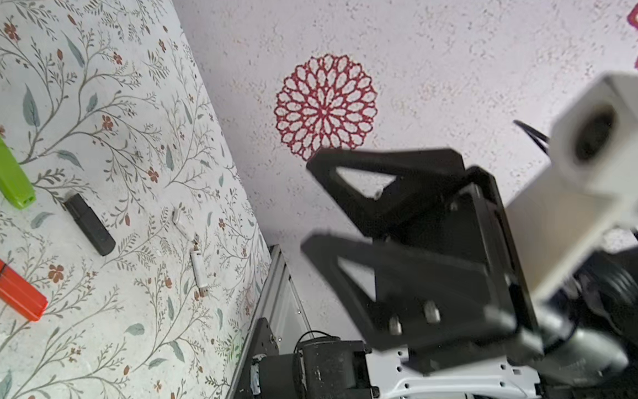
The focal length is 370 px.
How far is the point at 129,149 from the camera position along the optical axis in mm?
375

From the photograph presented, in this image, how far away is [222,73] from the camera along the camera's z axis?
0.687m

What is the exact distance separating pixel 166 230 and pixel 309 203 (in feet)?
1.330

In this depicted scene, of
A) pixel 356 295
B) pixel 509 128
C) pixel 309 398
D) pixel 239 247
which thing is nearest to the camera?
pixel 356 295

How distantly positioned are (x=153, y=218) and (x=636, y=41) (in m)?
0.714

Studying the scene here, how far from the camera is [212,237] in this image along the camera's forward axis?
50.9 cm

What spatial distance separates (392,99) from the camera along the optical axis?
0.711 metres

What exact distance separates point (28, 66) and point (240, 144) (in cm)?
46.9

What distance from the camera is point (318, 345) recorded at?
475 mm

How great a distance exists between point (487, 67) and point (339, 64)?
0.222m

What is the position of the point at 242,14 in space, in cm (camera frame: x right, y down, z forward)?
(-13.6, -29.6, 65.7)

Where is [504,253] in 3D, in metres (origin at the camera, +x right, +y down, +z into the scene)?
(0.084, 0.026, 0.208)

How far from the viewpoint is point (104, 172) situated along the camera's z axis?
1.064 feet

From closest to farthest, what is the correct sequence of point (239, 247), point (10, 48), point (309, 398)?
point (10, 48)
point (309, 398)
point (239, 247)

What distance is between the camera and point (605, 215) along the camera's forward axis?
191 millimetres

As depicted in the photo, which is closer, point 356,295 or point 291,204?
point 356,295

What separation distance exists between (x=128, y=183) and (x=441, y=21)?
53.8cm

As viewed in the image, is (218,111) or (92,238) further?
(218,111)

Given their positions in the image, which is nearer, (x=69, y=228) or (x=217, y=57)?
(x=69, y=228)

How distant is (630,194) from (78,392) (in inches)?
12.71

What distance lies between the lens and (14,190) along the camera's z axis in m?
0.216

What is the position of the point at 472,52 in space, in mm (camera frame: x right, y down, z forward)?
(222, -208, 686)

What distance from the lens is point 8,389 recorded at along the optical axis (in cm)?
18.0
